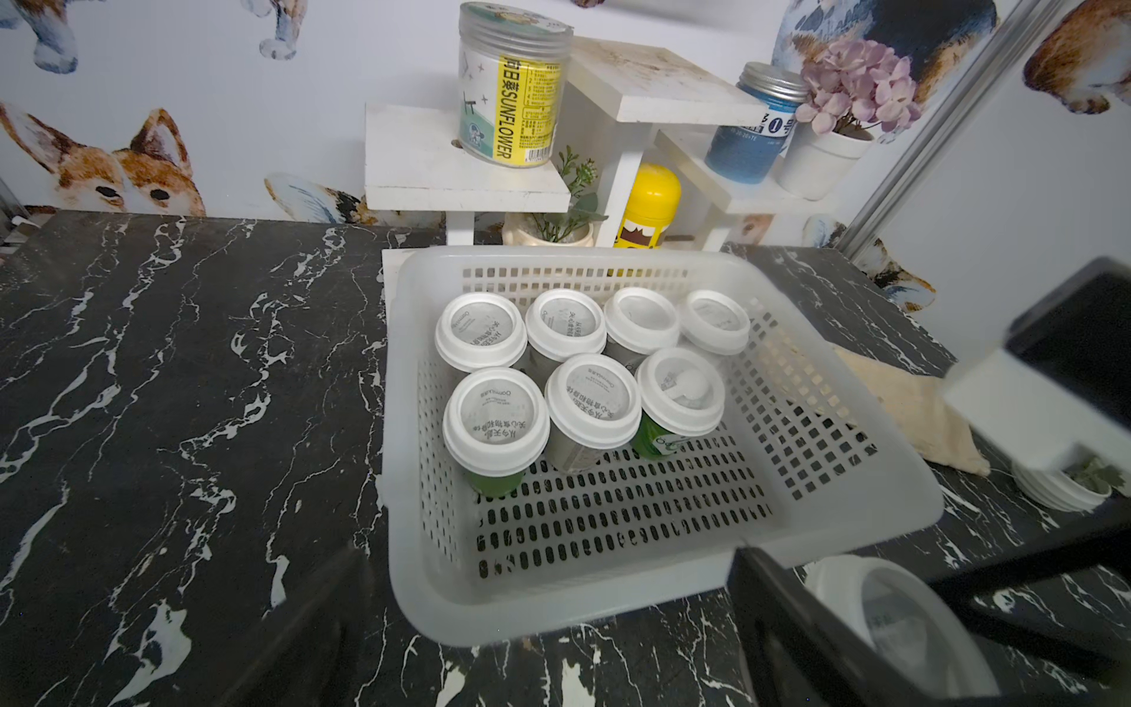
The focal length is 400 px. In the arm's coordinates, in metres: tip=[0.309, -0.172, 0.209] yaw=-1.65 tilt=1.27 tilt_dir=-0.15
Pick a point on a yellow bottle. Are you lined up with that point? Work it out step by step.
Yellow bottle: at (654, 200)
Where the gripper would land if it went straight down: (507, 650)
Error right in the picture ≈ 0.125 m
Error up in the picture ≈ 0.369 m
Picture right, in the arm's axes = (cos(yaw), sin(yaw)) = (cos(-1.65), sin(-1.65)) = (-0.079, -0.997)
Picture up, in the arm's axes = (-sin(yaw), cos(yaw)) = (0.997, -0.079)
Move = error right * picture right + error up * picture up = 0.125 * (-0.079, -0.997) + 0.369 * (0.997, -0.079) = (0.358, -0.154) m
Goal = tip + move = (0.309, -0.172) + (0.358, -0.154) = (0.667, -0.326) m
Length of the move = sqrt(0.358^2 + (-0.154)^2) = 0.390 m
Lined up (within 0.02 m)? 0.390 >= 0.02, so no
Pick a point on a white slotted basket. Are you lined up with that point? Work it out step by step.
White slotted basket: at (807, 479)
Where the gripper would land if it went straight down: (507, 650)
Error right in the picture ≈ 0.253 m
Error up in the picture ≈ 0.128 m
Picture right, in the arm's axes = (cos(yaw), sin(yaw)) = (cos(-1.65), sin(-1.65)) = (-0.079, -0.997)
Picture up, in the arm's axes = (-sin(yaw), cos(yaw)) = (0.997, -0.079)
Move = error right * picture right + error up * picture up = 0.253 * (-0.079, -0.997) + 0.128 * (0.997, -0.079) = (0.108, -0.262) m
Goal = tip + move = (0.309, -0.172) + (0.108, -0.262) = (0.417, -0.434) m
Length of the move = sqrt(0.108^2 + (-0.262)^2) = 0.283 m
Lined up (within 0.02 m)? 0.283 >= 0.02, so no
